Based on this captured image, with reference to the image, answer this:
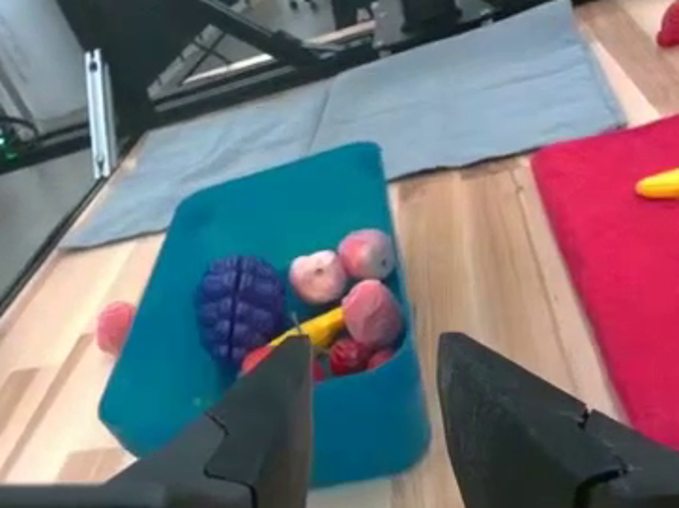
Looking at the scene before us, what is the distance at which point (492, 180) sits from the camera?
40.3 centimetres

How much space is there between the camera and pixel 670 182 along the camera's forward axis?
0.32m

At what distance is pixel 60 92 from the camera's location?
3620 mm

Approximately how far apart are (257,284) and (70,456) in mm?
134

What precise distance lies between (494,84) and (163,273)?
331mm

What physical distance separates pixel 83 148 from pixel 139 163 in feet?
0.54

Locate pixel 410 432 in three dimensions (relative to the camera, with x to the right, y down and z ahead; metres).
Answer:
(0.027, 0.069, 0.236)

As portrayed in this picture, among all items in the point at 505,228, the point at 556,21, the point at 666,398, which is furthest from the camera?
the point at 556,21

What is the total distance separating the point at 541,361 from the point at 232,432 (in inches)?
8.96

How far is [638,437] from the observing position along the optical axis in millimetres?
68

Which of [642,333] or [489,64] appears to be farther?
[489,64]

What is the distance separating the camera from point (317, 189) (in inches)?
14.40

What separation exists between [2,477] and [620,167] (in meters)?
0.38

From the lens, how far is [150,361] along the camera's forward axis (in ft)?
0.91

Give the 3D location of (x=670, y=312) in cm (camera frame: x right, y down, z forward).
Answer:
(14.0, 2.5, 26.3)

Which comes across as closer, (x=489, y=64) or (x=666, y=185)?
(x=666, y=185)

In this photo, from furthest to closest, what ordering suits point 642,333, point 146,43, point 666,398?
1. point 146,43
2. point 642,333
3. point 666,398

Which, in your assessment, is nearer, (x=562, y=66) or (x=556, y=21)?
(x=562, y=66)

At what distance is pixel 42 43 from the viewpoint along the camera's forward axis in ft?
11.47

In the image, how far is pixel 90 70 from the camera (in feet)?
2.21

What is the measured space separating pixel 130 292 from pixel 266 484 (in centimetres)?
39.5

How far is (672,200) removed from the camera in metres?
0.32

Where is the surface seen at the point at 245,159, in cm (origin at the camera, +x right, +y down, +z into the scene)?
(-8.6, -8.6, 55.2)
